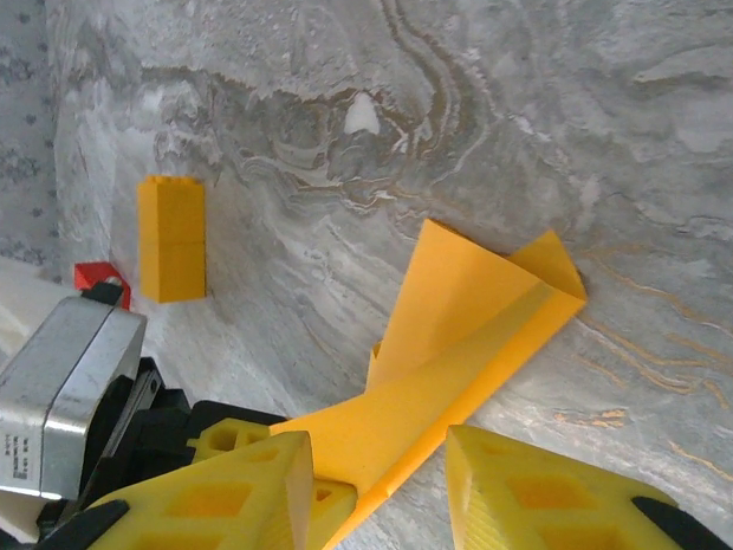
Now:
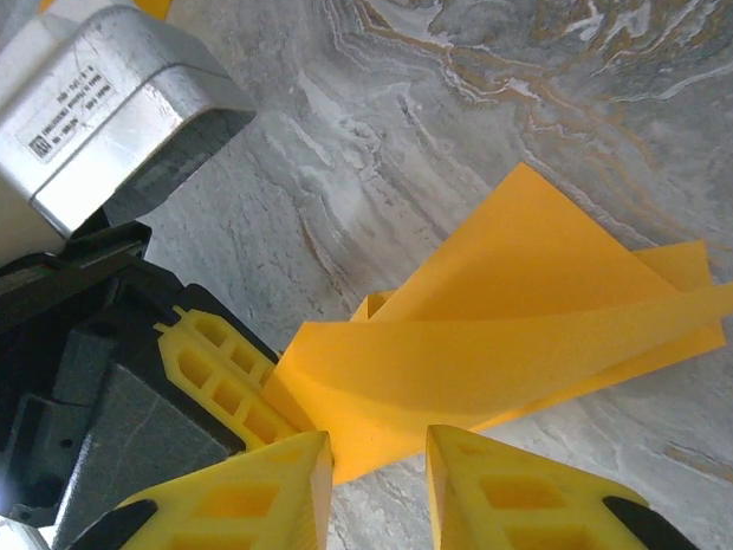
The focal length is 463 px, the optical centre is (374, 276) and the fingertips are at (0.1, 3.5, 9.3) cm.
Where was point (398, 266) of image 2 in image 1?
[363, 337]
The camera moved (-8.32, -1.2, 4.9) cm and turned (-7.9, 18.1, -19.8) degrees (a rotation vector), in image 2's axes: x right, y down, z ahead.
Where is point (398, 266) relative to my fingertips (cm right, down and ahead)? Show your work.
Match in image 1: (363, 337)
Lens distortion: small
Corrected for the turn = (363, 337) rotated by (7.9, -18.1, 19.8) degrees = (203, 241)
Shift in x = 203 - 398 = -195 px
Pixels from centre = 203 - 374 = -171 px
Depth = (focal length * move right - pixels from centre * move ahead) / shift = (463 * (-8.32) - (-171) * 4.9) / (-195) = (-3852.16 - (-837.9)) / (-195) = -3014.26 / (-195) = 15.5 cm
Right of the camera = (x - centre x) * depth / focal length = (398 - 374) * 15.5 / 463 = 0.8 cm
Down from the camera = (y - centre y) * depth / focal length = (266 - 276) * 15.5 / 463 = -0.3 cm
From the fingertips = (right, down, depth) - fingertips = (0.8, -0.3, 15.5) - (0.1, 3.5, 9.3) = (0.7, -3.8, 6.2) cm
Between the fingers? no
